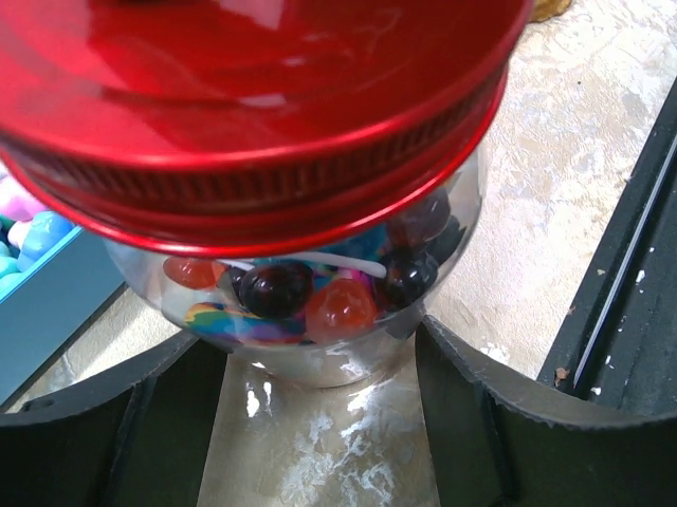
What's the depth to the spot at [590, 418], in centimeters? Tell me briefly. The camera sees the spot at [590, 418] at a depth of 6.2 cm.
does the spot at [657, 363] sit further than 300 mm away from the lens no
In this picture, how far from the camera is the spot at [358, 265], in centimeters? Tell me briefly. The distance between the lens and the spot at [358, 265] is 7.1 cm.
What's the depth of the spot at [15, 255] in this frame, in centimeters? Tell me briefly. Looking through the camera, the spot at [15, 255] is about 15.7 cm away.
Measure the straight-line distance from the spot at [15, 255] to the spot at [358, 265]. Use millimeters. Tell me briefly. Taking depth into account, the spot at [15, 255] and the spot at [358, 265] are 155 mm apart.
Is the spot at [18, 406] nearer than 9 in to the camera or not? yes
